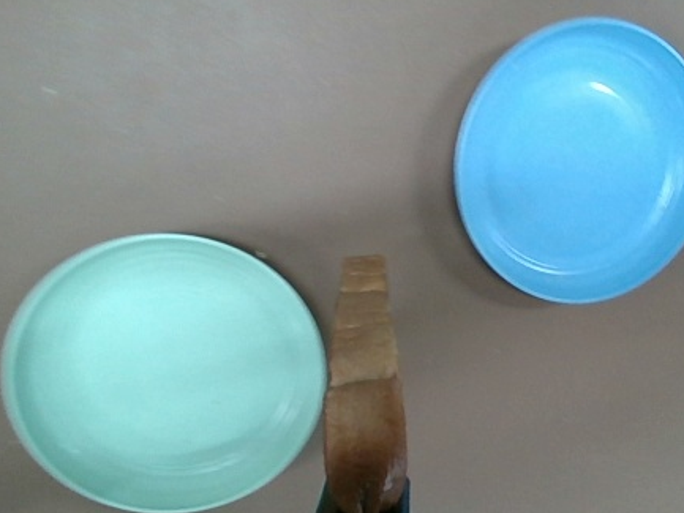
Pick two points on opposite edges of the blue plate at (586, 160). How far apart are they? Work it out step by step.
True size ≈ 19.9 cm
Edge pixels: (584, 19), (584, 303)
Size in the image = 303 - 19 = 284 px
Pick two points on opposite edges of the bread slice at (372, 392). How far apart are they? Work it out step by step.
True size ≈ 1.7 cm
Edge pixels: (327, 392), (402, 392)
Size in the image = 402 - 327 = 75 px
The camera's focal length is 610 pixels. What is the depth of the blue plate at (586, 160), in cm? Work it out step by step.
Distance from the camera = focal length * true size / size in the image = 610 * 19.9 / 284 = 42.7 cm
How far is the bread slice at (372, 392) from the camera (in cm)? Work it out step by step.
Distance from the camera = focal length * true size / size in the image = 610 * 1.7 / 75 = 13.8 cm
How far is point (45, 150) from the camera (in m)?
0.38
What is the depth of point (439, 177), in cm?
43.4
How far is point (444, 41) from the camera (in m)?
0.41
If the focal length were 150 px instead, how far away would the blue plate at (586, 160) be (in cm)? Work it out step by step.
Distance from the camera = focal length * true size / size in the image = 150 * 19.9 / 284 = 10.5 cm
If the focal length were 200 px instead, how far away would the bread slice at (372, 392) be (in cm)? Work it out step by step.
Distance from the camera = focal length * true size / size in the image = 200 * 1.7 / 75 = 4.5 cm
